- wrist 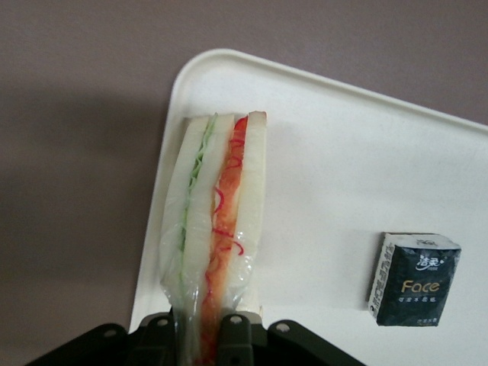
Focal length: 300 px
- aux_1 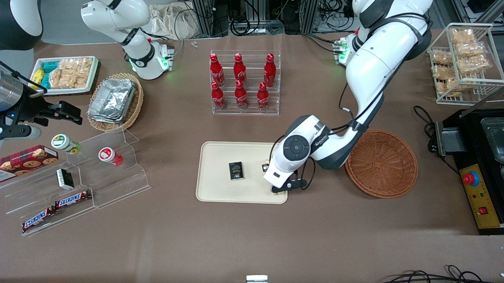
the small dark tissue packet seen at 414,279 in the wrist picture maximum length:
7.8 cm
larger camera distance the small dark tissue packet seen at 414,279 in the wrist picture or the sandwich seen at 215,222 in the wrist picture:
The small dark tissue packet
